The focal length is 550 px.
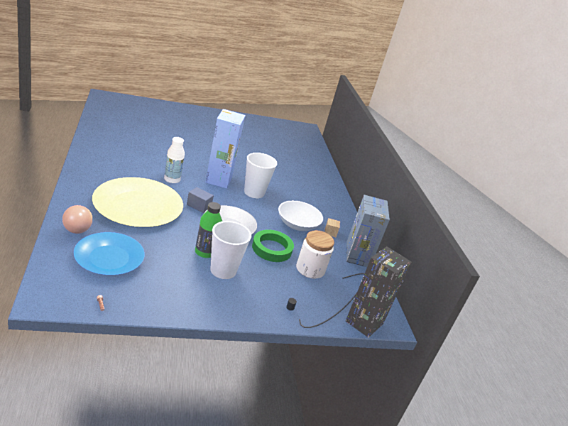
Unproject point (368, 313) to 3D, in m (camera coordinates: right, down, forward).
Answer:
(0.187, 0.224, 1.221)

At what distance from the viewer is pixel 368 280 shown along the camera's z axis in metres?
1.193

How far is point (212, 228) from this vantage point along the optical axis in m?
1.296

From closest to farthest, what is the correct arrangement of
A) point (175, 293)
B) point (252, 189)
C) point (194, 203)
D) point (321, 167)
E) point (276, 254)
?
point (175, 293) < point (276, 254) < point (194, 203) < point (252, 189) < point (321, 167)

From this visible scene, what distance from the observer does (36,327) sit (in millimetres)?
1073

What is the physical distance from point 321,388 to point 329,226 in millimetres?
717

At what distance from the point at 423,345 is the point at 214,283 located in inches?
20.49

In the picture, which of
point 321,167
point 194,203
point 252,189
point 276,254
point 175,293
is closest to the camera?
point 175,293

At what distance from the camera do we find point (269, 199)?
1.641 m

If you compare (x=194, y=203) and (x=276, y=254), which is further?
(x=194, y=203)

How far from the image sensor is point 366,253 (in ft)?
4.745

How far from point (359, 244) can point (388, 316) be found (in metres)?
0.208

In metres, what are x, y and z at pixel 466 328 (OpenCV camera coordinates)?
(0.928, 0.586, 2.784)

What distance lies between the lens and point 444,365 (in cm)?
252.1

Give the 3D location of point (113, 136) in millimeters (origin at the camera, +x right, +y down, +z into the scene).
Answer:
(-539, -242, 1738)

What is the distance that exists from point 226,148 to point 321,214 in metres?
0.344

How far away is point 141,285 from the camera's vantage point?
1.212 metres

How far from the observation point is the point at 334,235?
5.093 feet

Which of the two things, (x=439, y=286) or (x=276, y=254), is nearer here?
(x=439, y=286)

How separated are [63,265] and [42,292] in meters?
0.093

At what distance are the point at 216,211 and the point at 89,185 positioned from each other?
1.388 feet

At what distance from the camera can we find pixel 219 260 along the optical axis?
1.259 m
